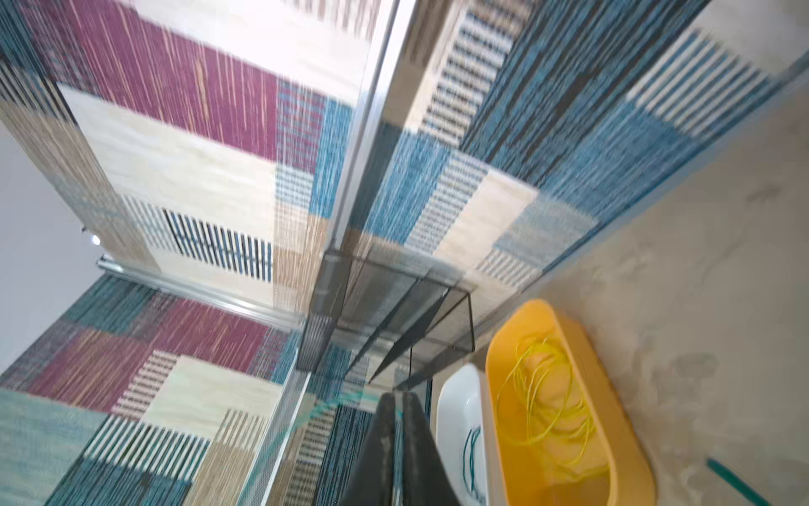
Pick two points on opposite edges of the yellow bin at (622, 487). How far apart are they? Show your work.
Physical span ≈ 16.5 cm
Edges: (495, 419), (617, 398)
Span in the image = √((617 - 495)² + (419 - 398)²) = 124 px
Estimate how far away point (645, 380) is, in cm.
30.9
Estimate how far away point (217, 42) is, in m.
0.343
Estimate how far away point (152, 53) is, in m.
0.359
